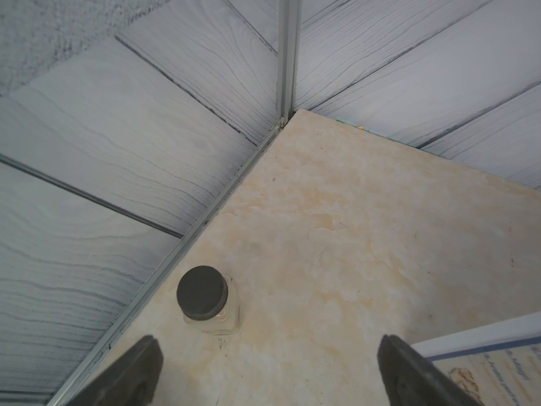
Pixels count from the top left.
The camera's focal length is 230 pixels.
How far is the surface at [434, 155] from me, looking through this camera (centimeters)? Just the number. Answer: 40.7
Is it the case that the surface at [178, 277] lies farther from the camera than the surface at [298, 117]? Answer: No.
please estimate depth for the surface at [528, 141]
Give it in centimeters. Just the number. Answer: 34.5
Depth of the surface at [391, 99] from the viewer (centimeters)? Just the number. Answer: 39.0
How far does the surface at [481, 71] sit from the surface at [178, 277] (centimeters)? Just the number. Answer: 47.9
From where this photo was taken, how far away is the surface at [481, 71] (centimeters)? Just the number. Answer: 32.3
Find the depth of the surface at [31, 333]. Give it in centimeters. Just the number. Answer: 20.5
